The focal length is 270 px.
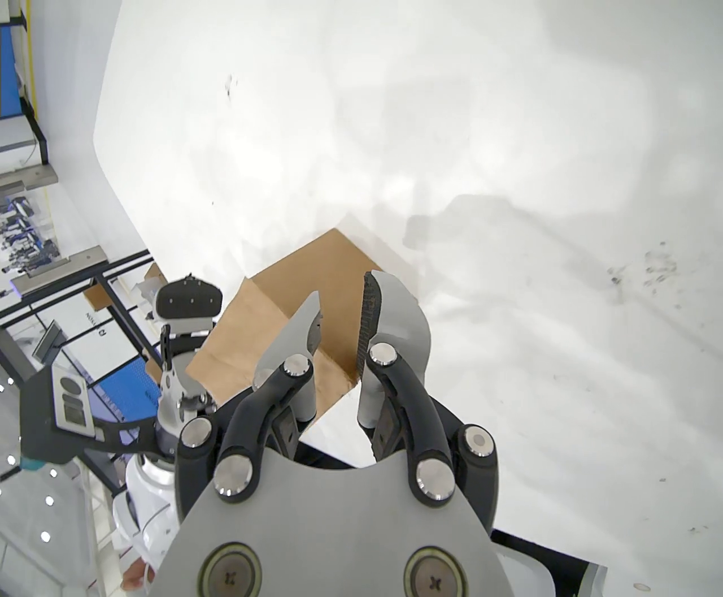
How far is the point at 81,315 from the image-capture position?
10.618ft

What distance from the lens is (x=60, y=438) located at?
161 millimetres

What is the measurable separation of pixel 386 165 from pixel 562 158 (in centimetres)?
8.3

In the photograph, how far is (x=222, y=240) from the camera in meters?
0.303

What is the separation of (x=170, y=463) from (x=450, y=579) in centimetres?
28.5

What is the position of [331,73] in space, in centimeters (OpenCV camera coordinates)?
(-0.6, -11.8, 14.2)

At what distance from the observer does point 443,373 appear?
20.4cm

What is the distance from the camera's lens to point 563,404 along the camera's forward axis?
15.5 cm

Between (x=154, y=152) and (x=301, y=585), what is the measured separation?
1.270ft

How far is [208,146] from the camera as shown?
235 millimetres

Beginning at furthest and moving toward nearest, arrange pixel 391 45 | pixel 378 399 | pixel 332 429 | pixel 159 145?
pixel 332 429
pixel 159 145
pixel 391 45
pixel 378 399

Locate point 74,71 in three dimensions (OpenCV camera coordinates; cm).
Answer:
(-193.0, -159.4, 175.1)

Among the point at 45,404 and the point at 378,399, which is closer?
the point at 378,399

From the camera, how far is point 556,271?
0.124 metres

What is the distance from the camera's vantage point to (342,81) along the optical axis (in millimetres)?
141

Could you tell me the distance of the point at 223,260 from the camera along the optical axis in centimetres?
32.3

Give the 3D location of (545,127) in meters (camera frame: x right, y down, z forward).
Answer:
(0.082, -0.066, 0.101)

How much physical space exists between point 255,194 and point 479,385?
0.762ft

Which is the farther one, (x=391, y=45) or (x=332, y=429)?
(x=332, y=429)

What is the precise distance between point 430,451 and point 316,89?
0.597 feet

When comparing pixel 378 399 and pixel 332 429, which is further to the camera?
pixel 332 429

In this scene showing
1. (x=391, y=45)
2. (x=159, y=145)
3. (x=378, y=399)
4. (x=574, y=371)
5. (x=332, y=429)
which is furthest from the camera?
(x=332, y=429)

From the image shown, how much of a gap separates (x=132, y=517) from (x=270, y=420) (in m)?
0.338
